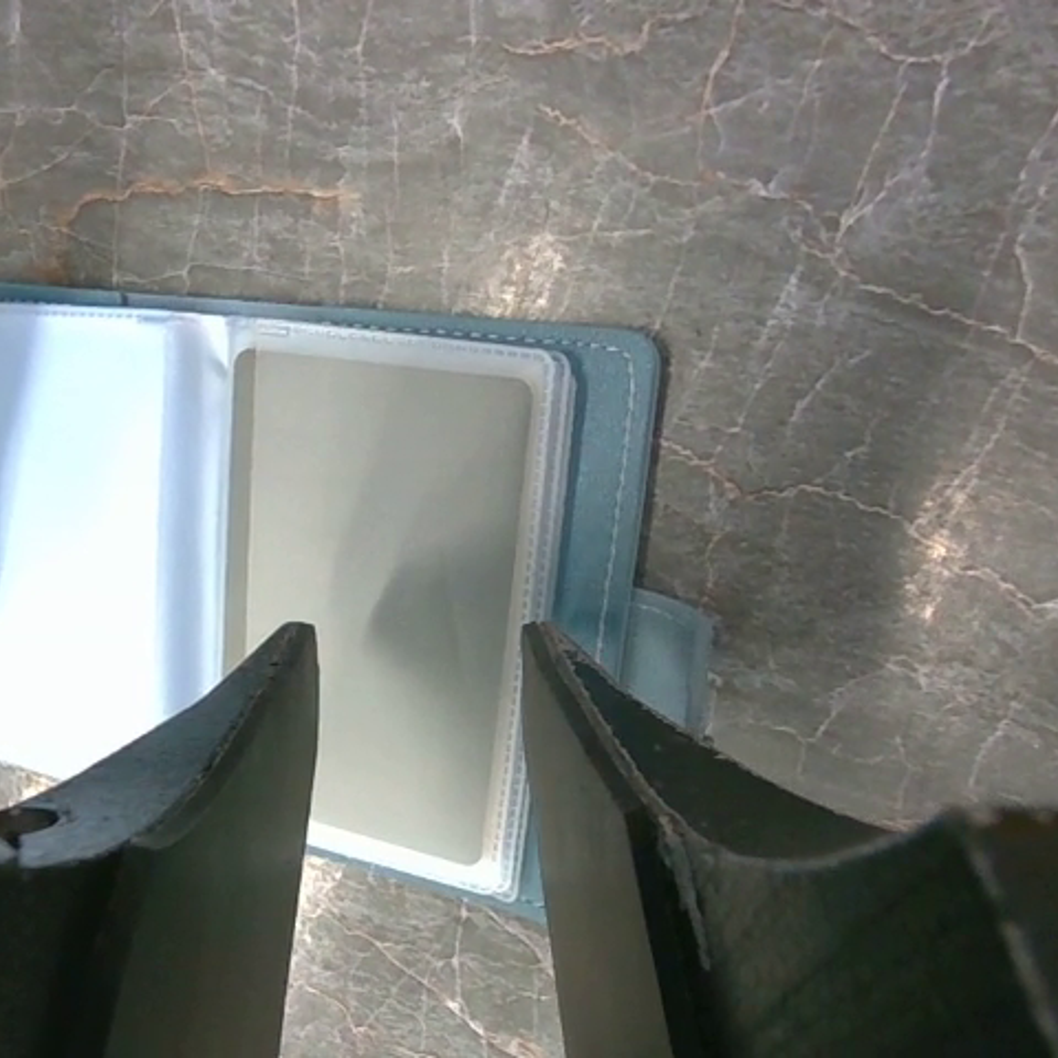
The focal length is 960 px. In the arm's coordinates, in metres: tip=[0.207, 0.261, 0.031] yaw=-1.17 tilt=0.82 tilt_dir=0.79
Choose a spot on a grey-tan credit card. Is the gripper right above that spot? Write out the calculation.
Grey-tan credit card: at (380, 508)
Spot straight below the gripper: (461, 616)
Error right in the image: about -0.015 m
Error up in the image: about 0.018 m
Image right, in the arm's axes = (cos(yaw), sin(yaw)) = (cos(-1.17), sin(-1.17)) = (0.390, -0.921)
Image up, in the arm's axes = (-sin(yaw), cos(yaw)) = (0.921, 0.390)
Move = error right * image right + error up * image up = -0.015 * (0.390, -0.921) + 0.018 * (0.921, 0.390) = (0.011, 0.021) m
Goal = tip + move = (0.207, 0.261) + (0.011, 0.021) = (0.218, 0.282) m
Distance to move = sqrt(0.011^2 + 0.021^2) = 0.024 m
Lined up (within 0.02 m)? 0.024 >= 0.02, so no
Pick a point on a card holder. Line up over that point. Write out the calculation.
Card holder: at (611, 472)
Spot straight below the gripper: (461, 616)
Error right in the image: about 0.025 m
Error up in the image: about 0.025 m
Image right, in the arm's axes = (cos(yaw), sin(yaw)) = (cos(-1.17), sin(-1.17)) = (0.390, -0.921)
Image up, in the arm's axes = (-sin(yaw), cos(yaw)) = (0.921, 0.390)
Move = error right * image right + error up * image up = 0.025 * (0.390, -0.921) + 0.025 * (0.921, 0.390) = (0.033, -0.013) m
Goal = tip + move = (0.207, 0.261) + (0.033, -0.013) = (0.240, 0.248) m
Distance to move = sqrt(0.033^2 + (-0.013)^2) = 0.035 m
Already lined up (within 0.02 m)? 0.035 >= 0.02, so no
